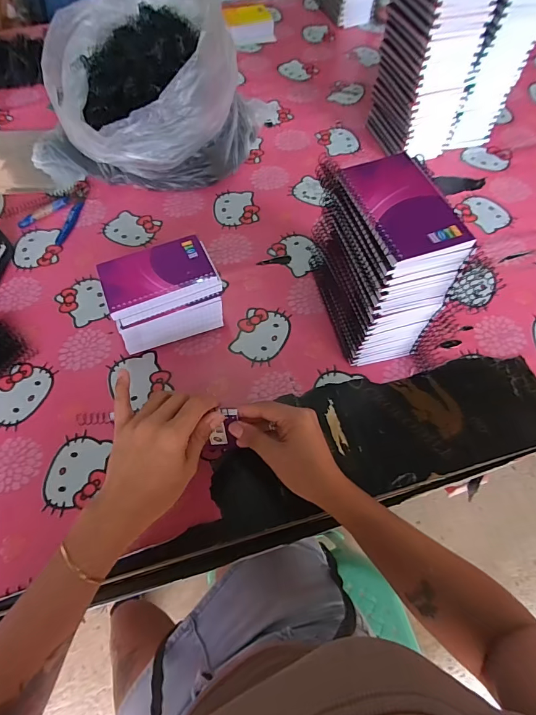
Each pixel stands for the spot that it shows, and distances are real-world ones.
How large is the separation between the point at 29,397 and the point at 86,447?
0.109m

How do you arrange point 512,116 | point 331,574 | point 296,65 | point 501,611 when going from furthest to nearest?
1. point 296,65
2. point 512,116
3. point 331,574
4. point 501,611

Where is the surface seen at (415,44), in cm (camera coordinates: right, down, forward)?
(21.3, -45.1, 55.6)

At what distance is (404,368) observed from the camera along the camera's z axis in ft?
1.665

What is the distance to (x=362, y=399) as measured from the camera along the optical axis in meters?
0.484

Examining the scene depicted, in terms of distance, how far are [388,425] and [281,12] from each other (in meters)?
1.086

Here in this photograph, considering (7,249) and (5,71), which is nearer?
(7,249)

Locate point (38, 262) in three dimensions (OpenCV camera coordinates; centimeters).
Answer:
(-35.7, -14.8, 60.0)

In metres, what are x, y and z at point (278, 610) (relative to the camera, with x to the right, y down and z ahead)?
(0.014, 0.354, 0.539)

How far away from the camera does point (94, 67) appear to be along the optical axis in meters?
0.613

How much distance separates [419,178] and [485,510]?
1245 mm

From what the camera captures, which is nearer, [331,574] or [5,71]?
[331,574]

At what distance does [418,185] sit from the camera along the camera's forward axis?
377mm

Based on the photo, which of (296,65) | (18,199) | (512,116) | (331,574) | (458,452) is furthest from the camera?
(296,65)

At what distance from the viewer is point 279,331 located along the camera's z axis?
534 millimetres

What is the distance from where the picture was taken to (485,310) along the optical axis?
54.6cm

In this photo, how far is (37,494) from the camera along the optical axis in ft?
1.428

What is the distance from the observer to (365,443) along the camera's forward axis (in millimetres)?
460

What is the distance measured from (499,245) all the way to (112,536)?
65.8 centimetres

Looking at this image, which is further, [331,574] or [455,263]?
[331,574]

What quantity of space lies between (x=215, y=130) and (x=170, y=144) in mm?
104

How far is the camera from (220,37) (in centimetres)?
61.2

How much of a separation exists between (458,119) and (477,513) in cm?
115.5
